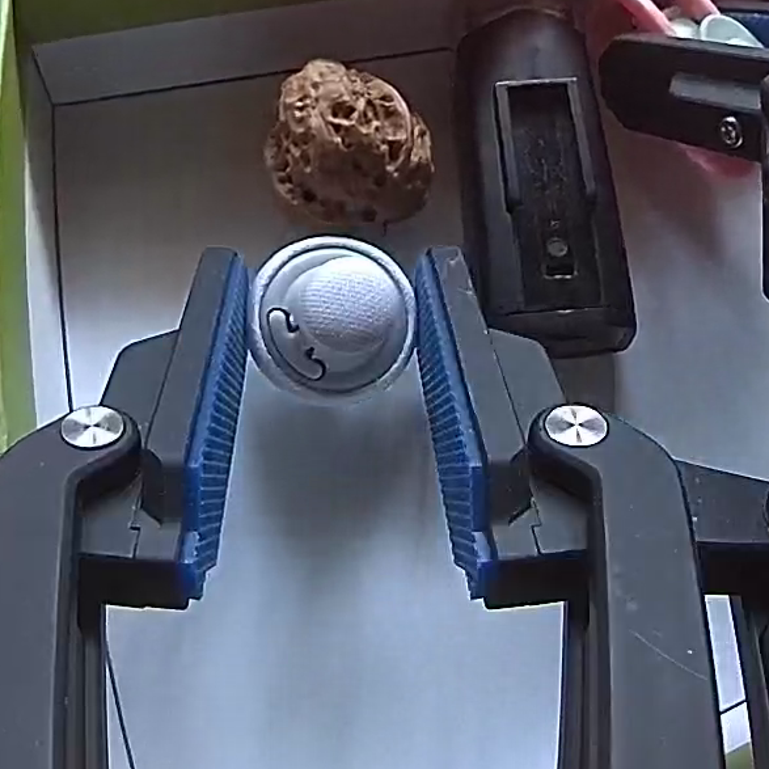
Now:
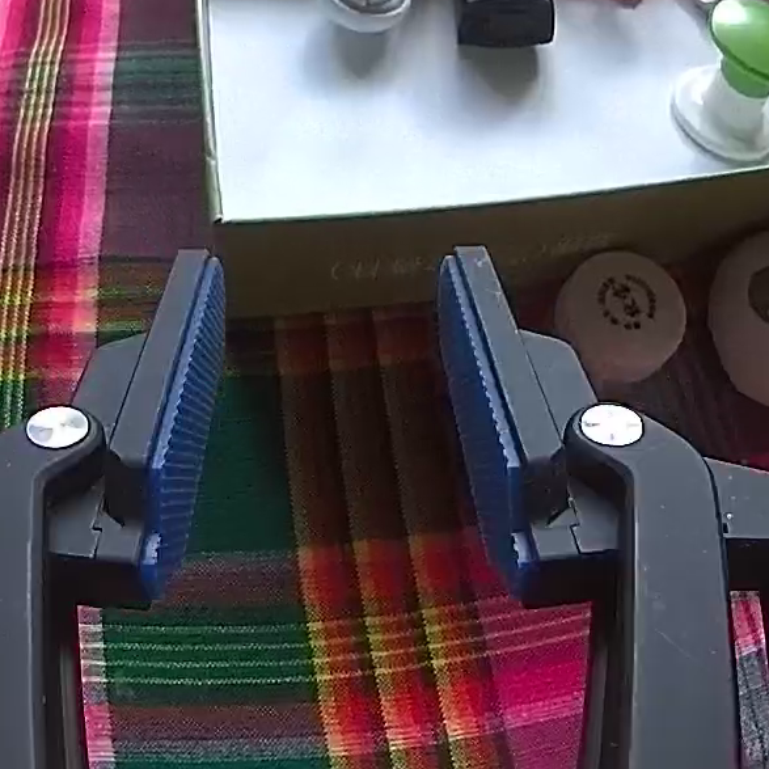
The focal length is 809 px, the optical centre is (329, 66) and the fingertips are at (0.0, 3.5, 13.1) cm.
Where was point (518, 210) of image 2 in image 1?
out of view
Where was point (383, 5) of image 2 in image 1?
[352, 380]
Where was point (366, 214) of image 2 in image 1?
out of view
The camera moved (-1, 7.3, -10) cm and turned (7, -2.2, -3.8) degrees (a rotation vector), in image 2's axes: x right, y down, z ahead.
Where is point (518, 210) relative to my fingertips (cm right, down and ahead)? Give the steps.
Same point in image 1: out of view, so can't triangulate
Estimated depth: about 14.2 cm
Right of the camera = (x - centre x) * depth / focal length = (518 - 329) * 14.2 / 809 = 3.3 cm
Down from the camera = (y - centre y) * depth / focal length = (210 - 66) * 14.2 / 809 = 2.5 cm
Offset = (right, down, depth) - fingertips = (3.3, 2.5, 14.2) - (0.0, 3.5, 13.1) = (3.3, -1.0, 1.1) cm
Would the fingertips close on that exact spot? maybe
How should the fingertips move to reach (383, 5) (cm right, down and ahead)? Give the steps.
Same point in image 1: (352, 380)
Lens distortion: large, but it mostly cancels out here
With the camera's turn undone = (352, 380) rotated by (-7, 2.2, 3.8) degrees = (360, 502)
Shift in y = 502 - 5 = 497 px
Pixels from centre = 502 - 66 = 436 px
Depth = (focal length * move down - pixels from centre * move ahead) / shift = (809 * 7.3 - 436 * (-10)) / 497 = (5905.7 - (-4360)) / 497 = 10265.7 / 497 = 20.7 cm
Right of the camera = (x - centre x) * depth / focal length = (383 - 329) * 20.7 / 809 = 1.4 cm
Down from the camera = (y - centre y) * depth / focal length = (5 - 66) * 20.7 / 809 = -1.6 cm
Offset = (right, down, depth) - fingertips = (1.4, -1.6, 20.7) - (0.0, 3.5, 13.1) = (1.4, -5.1, 7.6) cm
Would the fingertips close on that exact spot? no
